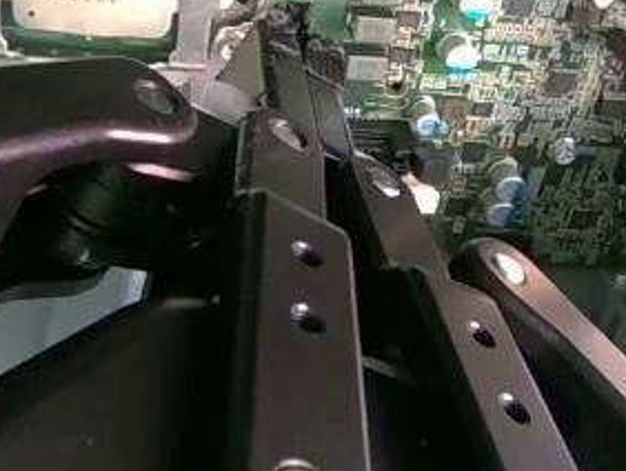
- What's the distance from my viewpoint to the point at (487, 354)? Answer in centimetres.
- ~9.7 cm
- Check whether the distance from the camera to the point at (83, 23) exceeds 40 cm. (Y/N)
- N
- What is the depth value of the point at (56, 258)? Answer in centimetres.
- ~10.6 cm
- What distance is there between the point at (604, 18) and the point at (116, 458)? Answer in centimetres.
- ~19.2 cm
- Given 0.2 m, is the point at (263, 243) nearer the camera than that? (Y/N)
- Y
